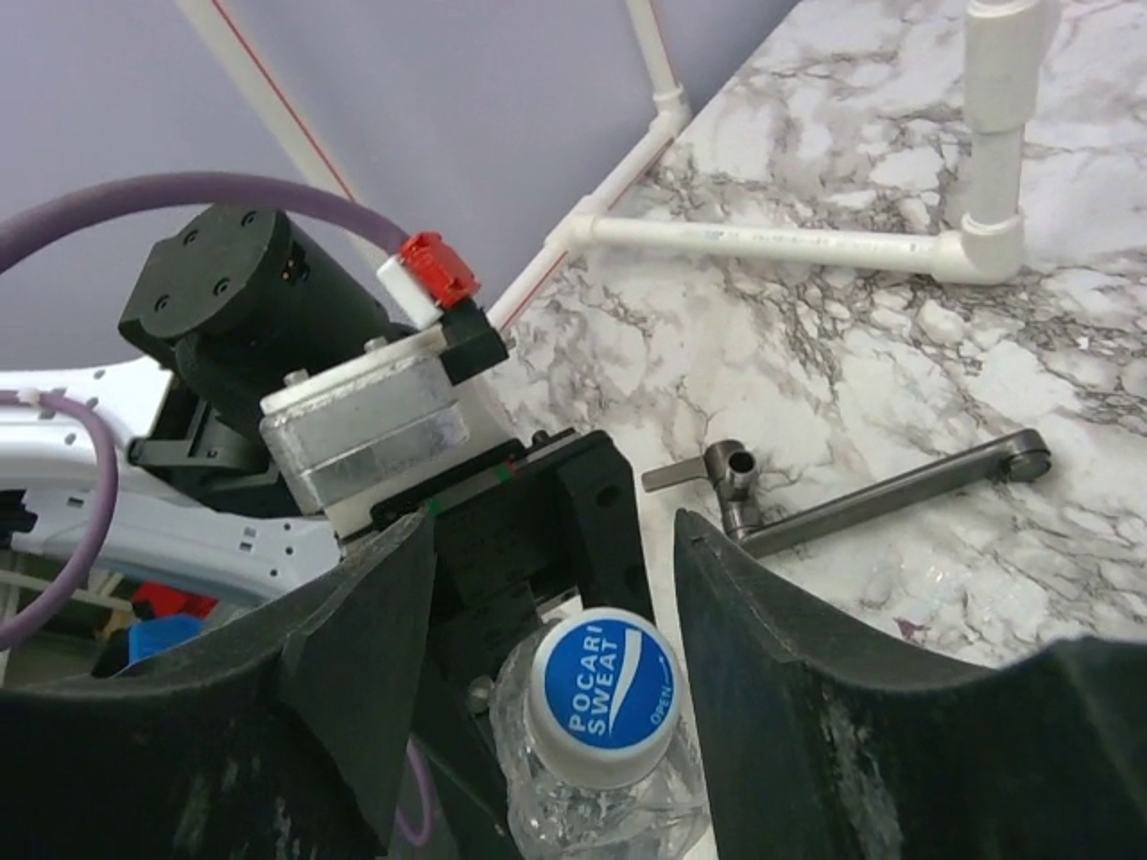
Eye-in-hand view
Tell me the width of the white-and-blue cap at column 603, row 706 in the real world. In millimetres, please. 28 mm
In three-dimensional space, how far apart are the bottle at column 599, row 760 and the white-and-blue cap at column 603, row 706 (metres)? 0.009 m
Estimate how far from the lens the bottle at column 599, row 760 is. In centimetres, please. 12.5 cm
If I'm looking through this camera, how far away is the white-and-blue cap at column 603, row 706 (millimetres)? 128 mm
